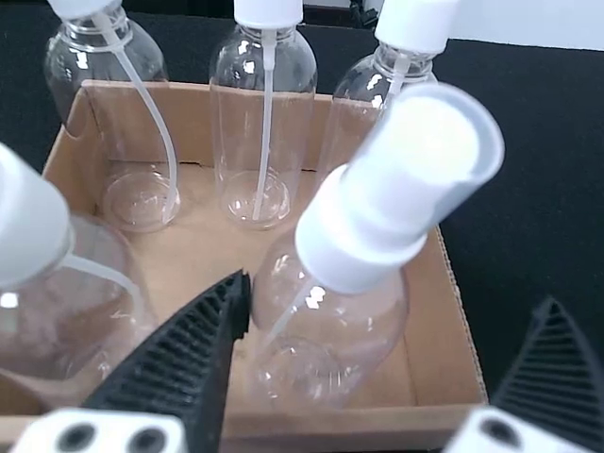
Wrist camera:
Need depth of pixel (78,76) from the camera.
0.16m
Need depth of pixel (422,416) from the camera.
0.14m
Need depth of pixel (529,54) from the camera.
0.35m
